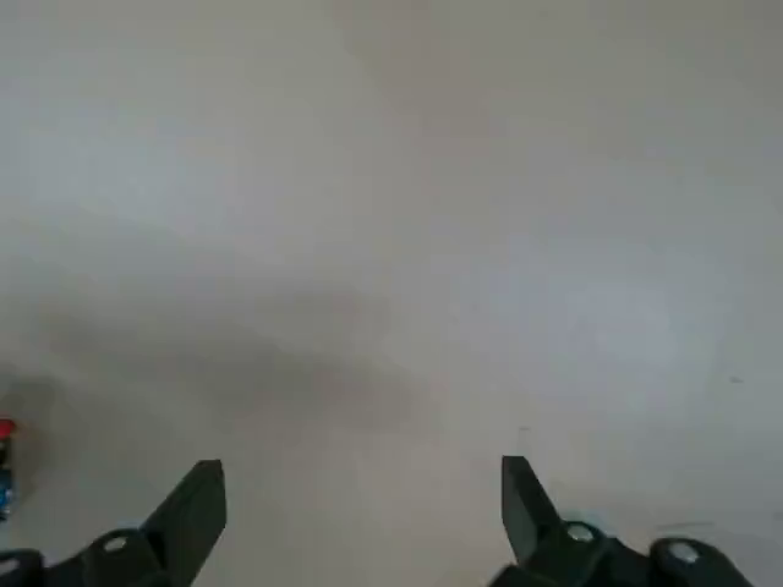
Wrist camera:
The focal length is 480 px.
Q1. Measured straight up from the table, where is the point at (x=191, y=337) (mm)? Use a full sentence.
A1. Relative to the table, the height of the point at (x=191, y=337) is 0 mm.

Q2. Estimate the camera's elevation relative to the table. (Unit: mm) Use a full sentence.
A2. The camera is 351 mm above the table.

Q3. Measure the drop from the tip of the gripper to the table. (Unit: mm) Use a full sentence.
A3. The fingertips are 196 mm off the table.

